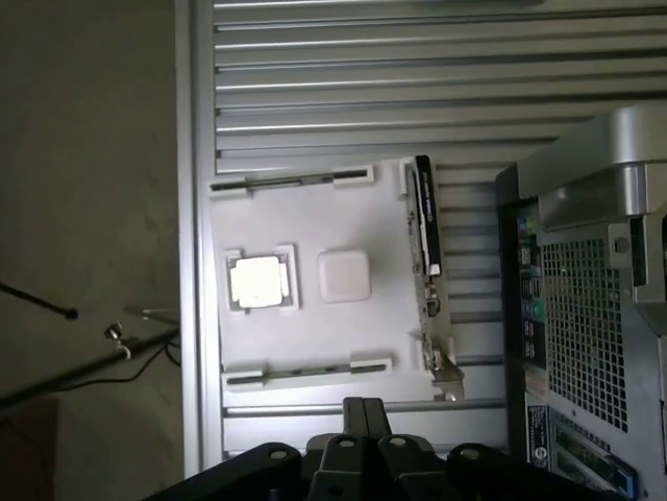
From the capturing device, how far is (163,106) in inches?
50.79

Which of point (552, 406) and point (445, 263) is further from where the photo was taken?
point (445, 263)

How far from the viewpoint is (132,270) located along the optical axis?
1274 millimetres

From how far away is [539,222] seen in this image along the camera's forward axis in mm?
319

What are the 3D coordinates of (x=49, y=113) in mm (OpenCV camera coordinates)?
(-915, -459, 1310)

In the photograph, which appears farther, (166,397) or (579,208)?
(166,397)

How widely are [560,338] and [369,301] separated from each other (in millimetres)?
152

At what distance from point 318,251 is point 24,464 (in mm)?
1296

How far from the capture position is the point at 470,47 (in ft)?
1.257

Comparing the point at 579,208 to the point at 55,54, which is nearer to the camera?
the point at 579,208

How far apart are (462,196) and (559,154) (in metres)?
0.121

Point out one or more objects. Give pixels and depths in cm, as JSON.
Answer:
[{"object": "white plastic tray", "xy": [312, 329], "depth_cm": 36.8}, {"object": "ram", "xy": [307, 368], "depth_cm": 36.7}]

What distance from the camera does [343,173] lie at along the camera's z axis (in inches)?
13.68

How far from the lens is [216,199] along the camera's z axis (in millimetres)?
370

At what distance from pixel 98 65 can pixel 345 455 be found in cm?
157.5

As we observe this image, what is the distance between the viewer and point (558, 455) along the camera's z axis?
340 mm

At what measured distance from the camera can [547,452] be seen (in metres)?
0.351

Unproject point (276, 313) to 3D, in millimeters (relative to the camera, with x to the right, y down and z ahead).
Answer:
(-50, 52, 370)
